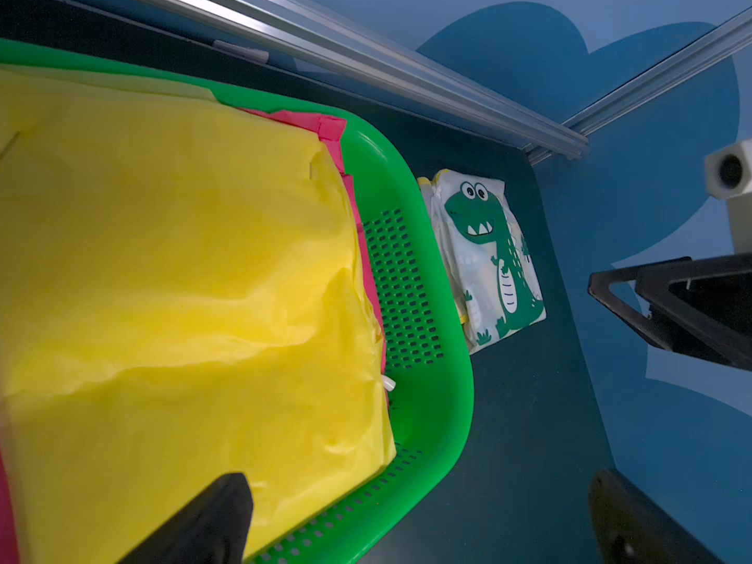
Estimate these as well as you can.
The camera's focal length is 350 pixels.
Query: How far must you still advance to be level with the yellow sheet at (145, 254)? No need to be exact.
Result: 8 centimeters
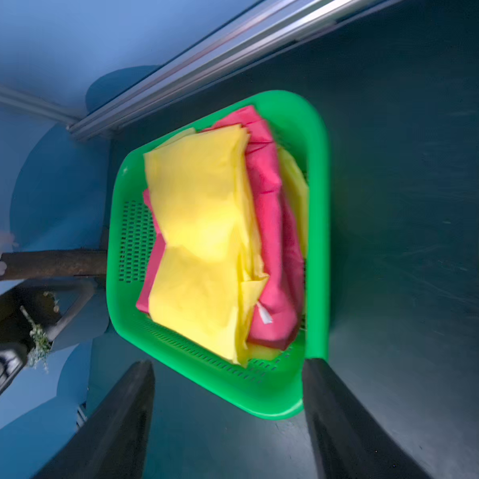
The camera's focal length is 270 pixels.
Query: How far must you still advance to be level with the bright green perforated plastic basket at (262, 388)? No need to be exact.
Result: 9 centimeters
